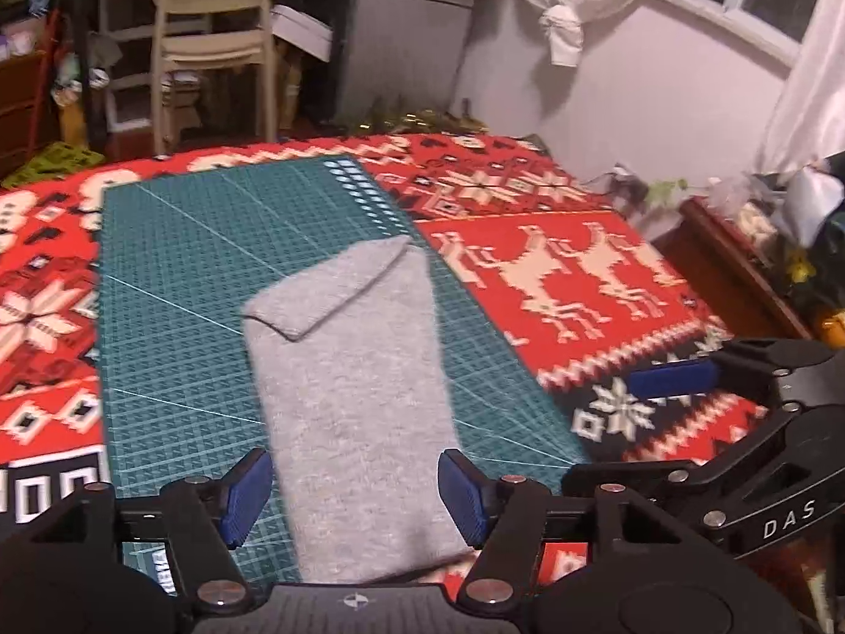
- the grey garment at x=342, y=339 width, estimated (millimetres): 109
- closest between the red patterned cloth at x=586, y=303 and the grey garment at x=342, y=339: grey garment
